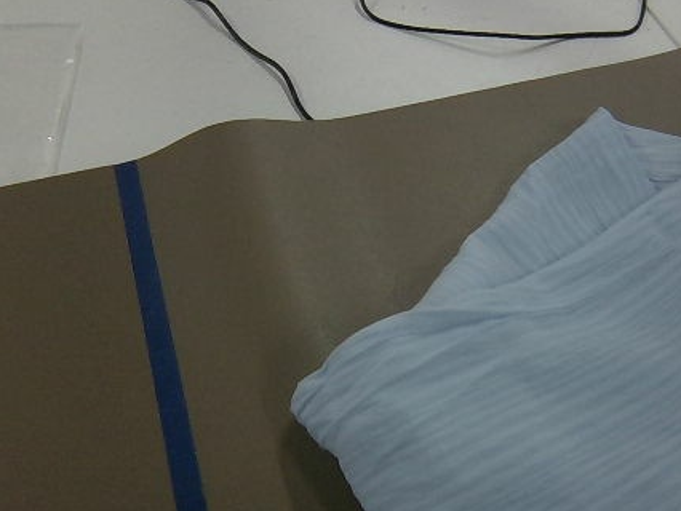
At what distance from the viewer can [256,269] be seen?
317 millimetres

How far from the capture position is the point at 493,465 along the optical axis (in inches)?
10.21

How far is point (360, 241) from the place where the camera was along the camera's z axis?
0.325 metres

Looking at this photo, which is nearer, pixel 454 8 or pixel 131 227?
pixel 131 227

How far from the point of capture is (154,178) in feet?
1.140

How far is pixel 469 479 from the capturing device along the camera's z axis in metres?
0.255

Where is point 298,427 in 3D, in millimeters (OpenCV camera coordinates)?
(-16, 63, 274)

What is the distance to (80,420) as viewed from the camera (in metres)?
0.277

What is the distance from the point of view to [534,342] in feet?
0.959

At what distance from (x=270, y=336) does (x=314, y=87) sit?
0.290 meters

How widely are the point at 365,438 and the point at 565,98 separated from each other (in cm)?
22.0

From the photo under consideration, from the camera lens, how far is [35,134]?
1.676 ft

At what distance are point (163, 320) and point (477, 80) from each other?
1.107ft

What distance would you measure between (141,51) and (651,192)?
1.263 feet

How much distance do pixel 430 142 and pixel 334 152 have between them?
4.7cm

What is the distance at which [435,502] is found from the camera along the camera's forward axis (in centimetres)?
24.9

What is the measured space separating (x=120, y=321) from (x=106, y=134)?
245 mm

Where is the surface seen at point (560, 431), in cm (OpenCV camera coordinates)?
(8.2, 6.6, 26.9)

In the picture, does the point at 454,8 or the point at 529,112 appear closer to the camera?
the point at 529,112

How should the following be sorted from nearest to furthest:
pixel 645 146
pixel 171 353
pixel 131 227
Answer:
pixel 171 353
pixel 131 227
pixel 645 146

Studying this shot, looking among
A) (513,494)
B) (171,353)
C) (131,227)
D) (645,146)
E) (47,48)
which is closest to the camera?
(513,494)

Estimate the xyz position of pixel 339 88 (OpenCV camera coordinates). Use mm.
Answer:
(0, -119, 543)

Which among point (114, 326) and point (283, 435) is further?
point (114, 326)
